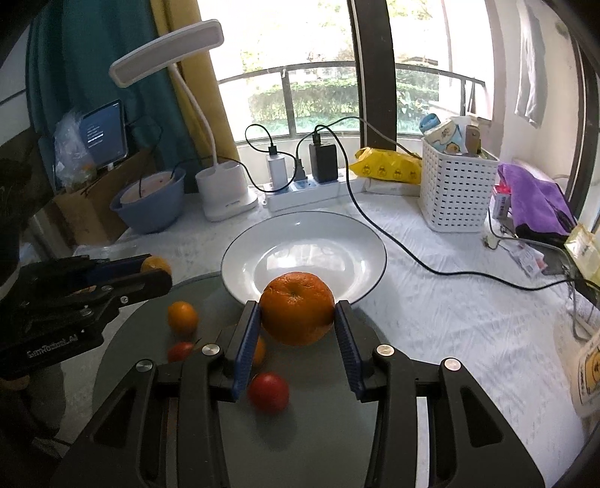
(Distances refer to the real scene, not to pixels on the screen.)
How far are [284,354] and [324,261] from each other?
4.67 inches

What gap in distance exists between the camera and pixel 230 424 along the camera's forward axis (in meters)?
0.136

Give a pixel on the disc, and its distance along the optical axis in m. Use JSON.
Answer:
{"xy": [149, 330], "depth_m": 0.213}

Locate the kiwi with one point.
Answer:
(155, 265)

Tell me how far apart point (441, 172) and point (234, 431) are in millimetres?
346

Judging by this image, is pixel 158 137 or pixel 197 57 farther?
pixel 158 137

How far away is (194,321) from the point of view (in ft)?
0.664

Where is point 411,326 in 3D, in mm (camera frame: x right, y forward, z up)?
(107, 188, -75)

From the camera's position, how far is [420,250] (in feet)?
0.866

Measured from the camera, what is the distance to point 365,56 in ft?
1.056

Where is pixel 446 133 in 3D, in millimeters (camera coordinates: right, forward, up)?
(197, 230, 147)

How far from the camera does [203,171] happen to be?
40.4cm

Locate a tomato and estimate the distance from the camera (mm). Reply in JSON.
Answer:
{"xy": [267, 392], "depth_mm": 137}

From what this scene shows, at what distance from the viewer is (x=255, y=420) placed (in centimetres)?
13.9

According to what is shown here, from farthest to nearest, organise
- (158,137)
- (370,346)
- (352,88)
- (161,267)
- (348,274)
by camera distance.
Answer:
1. (352,88)
2. (158,137)
3. (348,274)
4. (161,267)
5. (370,346)

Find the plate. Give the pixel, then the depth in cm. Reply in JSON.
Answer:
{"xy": [239, 247], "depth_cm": 27.5}

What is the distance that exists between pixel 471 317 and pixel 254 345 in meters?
0.213

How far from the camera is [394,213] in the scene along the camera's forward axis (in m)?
0.336

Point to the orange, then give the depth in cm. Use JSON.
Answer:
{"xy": [296, 308], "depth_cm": 11.3}

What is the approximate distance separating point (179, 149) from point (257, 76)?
167.2 centimetres

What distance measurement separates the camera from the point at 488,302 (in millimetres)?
181

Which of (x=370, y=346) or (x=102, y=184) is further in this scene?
(x=102, y=184)
